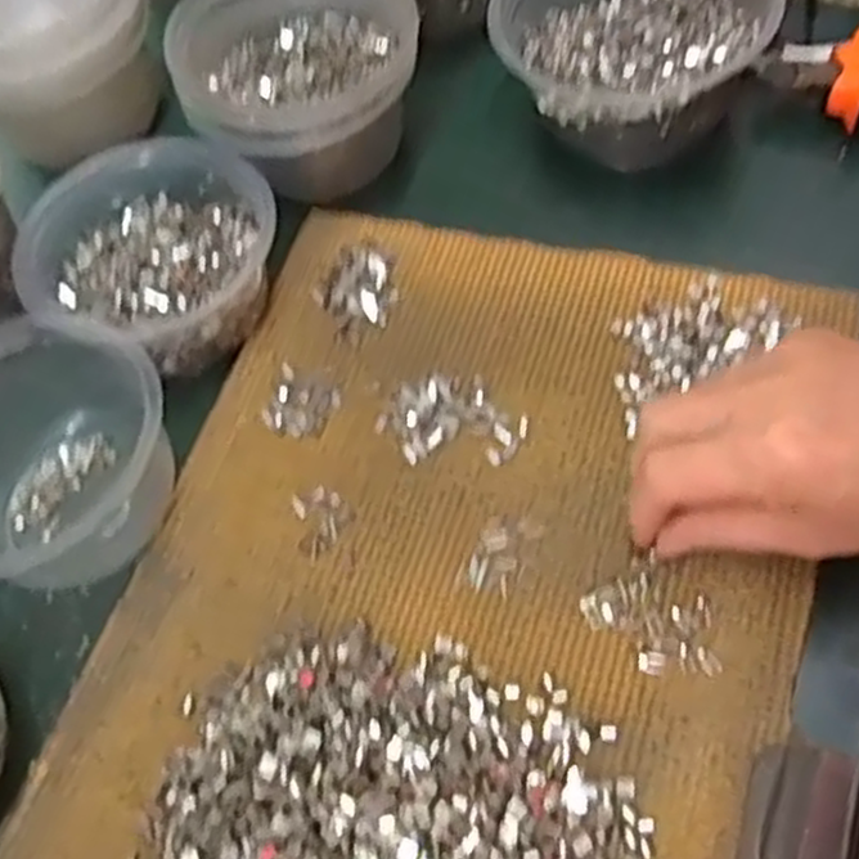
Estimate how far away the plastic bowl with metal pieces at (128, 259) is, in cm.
44.5
